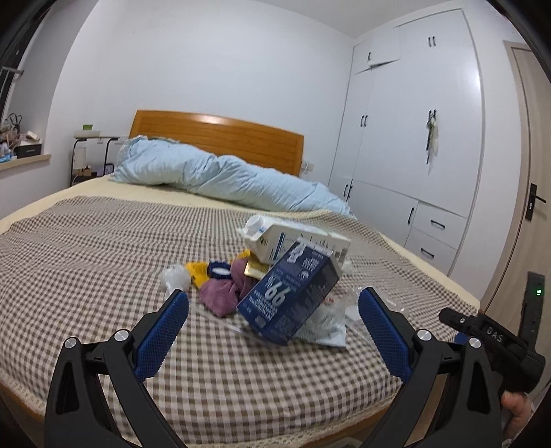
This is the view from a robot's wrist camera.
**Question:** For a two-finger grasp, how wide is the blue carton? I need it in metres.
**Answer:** 0.081

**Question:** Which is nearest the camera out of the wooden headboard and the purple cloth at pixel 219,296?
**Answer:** purple cloth

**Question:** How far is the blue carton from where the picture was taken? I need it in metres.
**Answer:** 0.244

